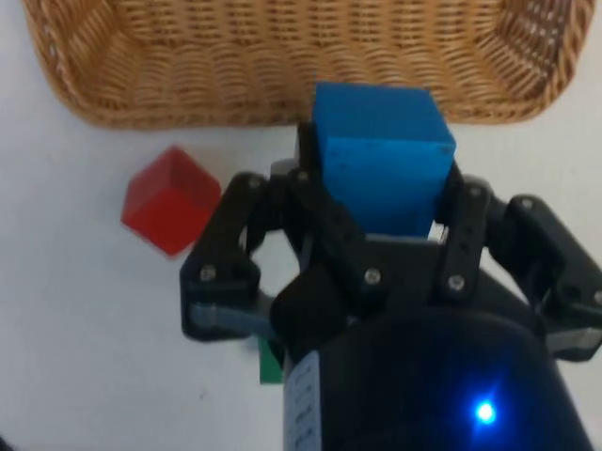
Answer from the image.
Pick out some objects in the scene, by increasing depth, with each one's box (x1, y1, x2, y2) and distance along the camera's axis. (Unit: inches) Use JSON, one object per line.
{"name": "wicker basket", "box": [23, 0, 594, 129], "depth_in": 13.7}
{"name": "red cube", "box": [121, 147, 221, 257], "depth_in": 15.2}

